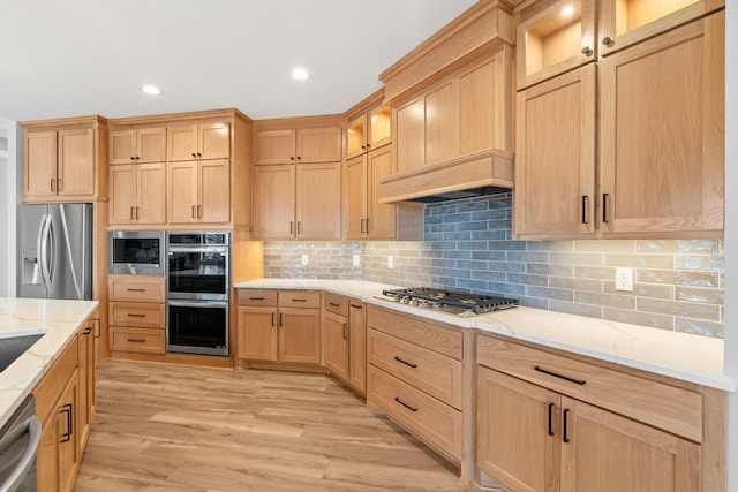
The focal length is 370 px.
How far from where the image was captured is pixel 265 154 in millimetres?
3980

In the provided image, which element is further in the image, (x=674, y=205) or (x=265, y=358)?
(x=265, y=358)

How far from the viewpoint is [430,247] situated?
3.15 metres

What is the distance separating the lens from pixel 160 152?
3.85m

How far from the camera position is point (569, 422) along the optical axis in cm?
150

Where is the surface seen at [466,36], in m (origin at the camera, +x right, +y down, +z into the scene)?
(0.58, -1.25, 2.20)

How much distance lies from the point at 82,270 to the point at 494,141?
163 inches

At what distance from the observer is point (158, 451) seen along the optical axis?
226cm

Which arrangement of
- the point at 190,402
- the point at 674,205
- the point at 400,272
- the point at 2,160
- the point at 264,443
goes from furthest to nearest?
the point at 2,160
the point at 400,272
the point at 190,402
the point at 264,443
the point at 674,205

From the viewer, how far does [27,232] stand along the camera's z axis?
12.8ft

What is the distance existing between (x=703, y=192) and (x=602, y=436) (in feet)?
3.23

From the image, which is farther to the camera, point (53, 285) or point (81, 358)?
point (53, 285)

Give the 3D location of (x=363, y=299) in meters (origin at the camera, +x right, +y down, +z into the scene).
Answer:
(-0.04, 0.41, 2.81)

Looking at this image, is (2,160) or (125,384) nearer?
(125,384)

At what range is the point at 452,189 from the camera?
224cm

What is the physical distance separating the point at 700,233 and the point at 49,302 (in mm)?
3491

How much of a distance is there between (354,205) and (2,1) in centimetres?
265

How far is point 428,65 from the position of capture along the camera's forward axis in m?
2.48

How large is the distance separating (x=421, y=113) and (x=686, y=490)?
2.35 meters

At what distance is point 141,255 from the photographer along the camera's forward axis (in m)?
3.85

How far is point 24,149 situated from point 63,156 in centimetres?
48

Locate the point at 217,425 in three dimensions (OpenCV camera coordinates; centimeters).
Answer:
(-106, 126, 257)

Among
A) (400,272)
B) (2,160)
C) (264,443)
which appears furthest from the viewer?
(2,160)
